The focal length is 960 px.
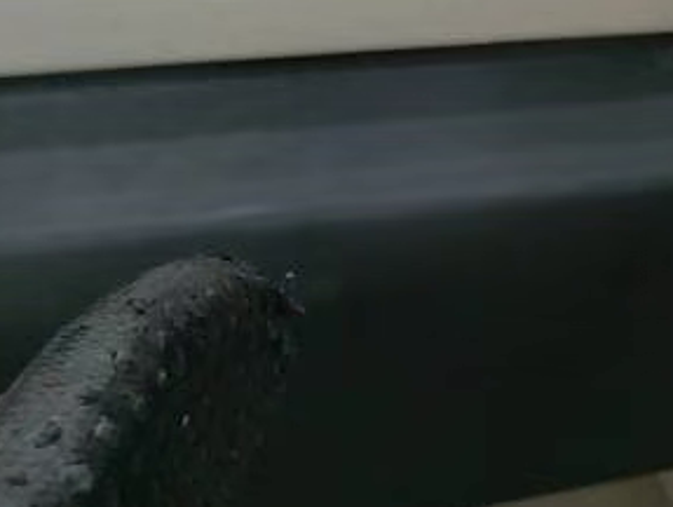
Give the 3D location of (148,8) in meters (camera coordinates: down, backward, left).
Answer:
(-0.070, -0.281, 0.052)

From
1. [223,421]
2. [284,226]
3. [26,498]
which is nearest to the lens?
[26,498]

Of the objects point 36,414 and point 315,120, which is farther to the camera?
point 315,120

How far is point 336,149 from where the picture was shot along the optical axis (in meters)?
0.25

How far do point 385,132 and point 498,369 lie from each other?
70mm

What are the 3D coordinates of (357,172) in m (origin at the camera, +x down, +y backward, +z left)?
(-0.021, -0.246, -0.006)

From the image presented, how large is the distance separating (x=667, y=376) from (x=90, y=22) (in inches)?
7.51

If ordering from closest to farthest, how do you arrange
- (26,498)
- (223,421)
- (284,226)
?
(26,498) → (223,421) → (284,226)

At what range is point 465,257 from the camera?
0.764 ft

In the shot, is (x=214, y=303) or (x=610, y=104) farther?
(x=610, y=104)

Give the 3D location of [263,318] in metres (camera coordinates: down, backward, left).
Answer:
(0.006, -0.098, 0.007)

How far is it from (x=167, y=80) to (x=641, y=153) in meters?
0.14

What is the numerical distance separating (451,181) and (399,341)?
4.2cm

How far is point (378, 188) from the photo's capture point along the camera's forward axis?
0.24 meters

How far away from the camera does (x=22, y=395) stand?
0.237 ft

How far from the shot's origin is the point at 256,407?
9.7 cm

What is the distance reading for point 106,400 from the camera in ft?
0.23

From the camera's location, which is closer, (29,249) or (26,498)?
(26,498)

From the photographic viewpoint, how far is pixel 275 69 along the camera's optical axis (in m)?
0.29

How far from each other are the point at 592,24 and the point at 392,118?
0.08 m

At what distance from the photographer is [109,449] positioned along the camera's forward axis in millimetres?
68

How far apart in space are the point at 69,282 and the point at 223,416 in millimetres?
151

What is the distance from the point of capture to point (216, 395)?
8.6cm
